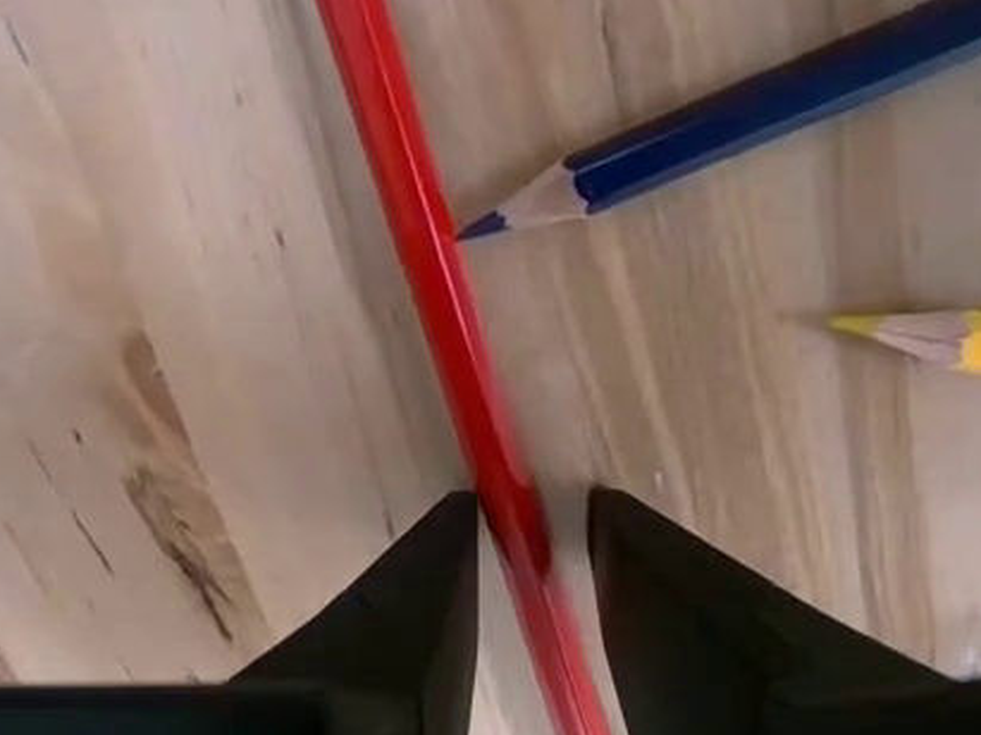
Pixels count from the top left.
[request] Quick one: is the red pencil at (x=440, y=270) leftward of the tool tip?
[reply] Yes.
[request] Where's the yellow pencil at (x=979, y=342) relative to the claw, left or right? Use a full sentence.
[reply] The yellow pencil at (x=979, y=342) lies to the gripper's right.
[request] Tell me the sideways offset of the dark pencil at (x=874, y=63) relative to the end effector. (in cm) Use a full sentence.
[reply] I need to move sideways to line up with the dark pencil at (x=874, y=63), and the move is 3.4 cm to the right.
